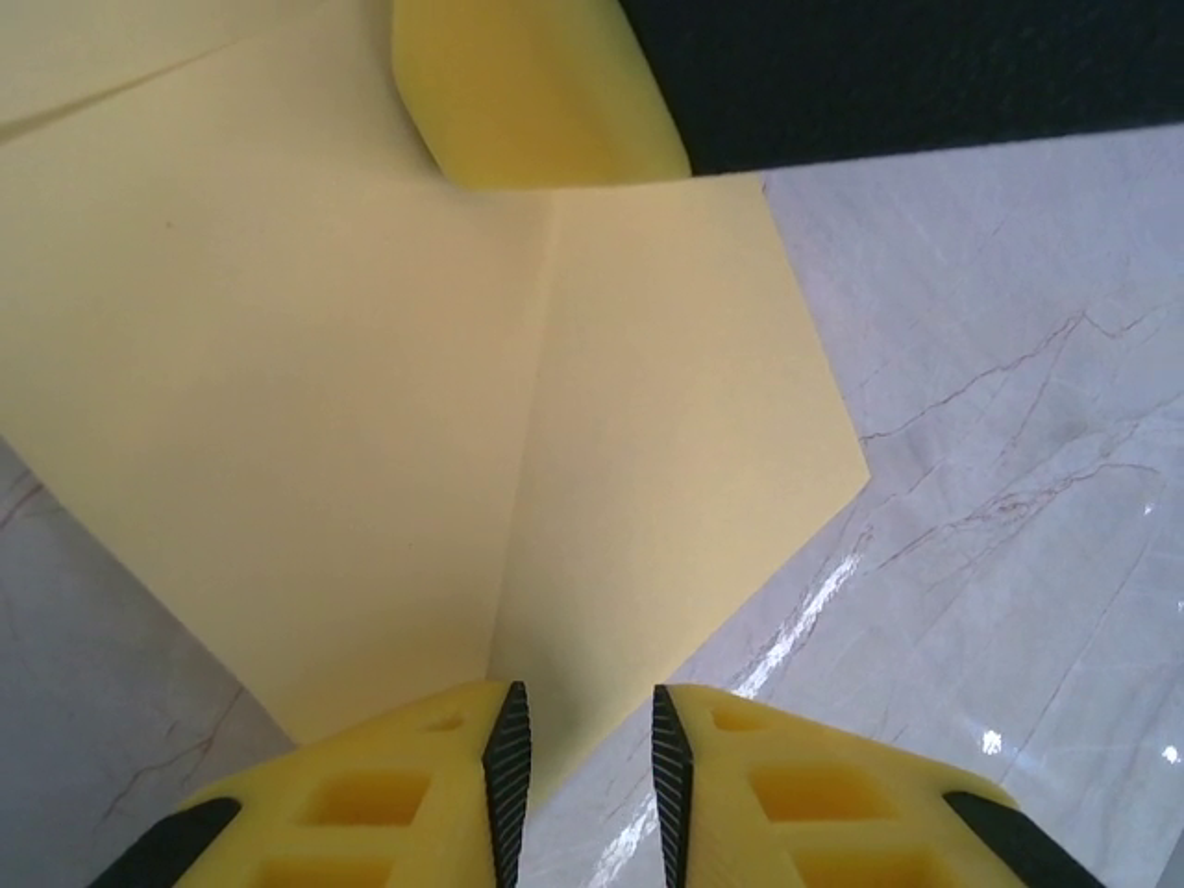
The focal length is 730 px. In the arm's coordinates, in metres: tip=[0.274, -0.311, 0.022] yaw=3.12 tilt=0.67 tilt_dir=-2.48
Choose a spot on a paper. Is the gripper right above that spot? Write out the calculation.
Paper: at (417, 435)
Going straight down, the gripper lands at: (562, 704)
Gap right in the image ~ -0.020 m
Gap up in the image ~ 0.037 m
Image right, in the arm's axes = (cos(yaw), sin(yaw)) = (cos(3.12), sin(3.12)) = (-1.000, 0.022)
Image up, in the arm's axes = (-sin(yaw), cos(yaw)) = (-0.022, -1.000)
Move = gap right * image right + gap up * image up = -0.020 * (-1.000, 0.022) + 0.037 * (-0.022, -1.000) = (0.019, -0.037) m
New position = tip + move = (0.274, -0.311) + (0.019, -0.037) = (0.293, -0.348) m
Length of the move = sqrt(0.019**2 + (-0.037)**2) = 0.042 m
Lined up (within 0.02 m)? 0.042 >= 0.02, so no
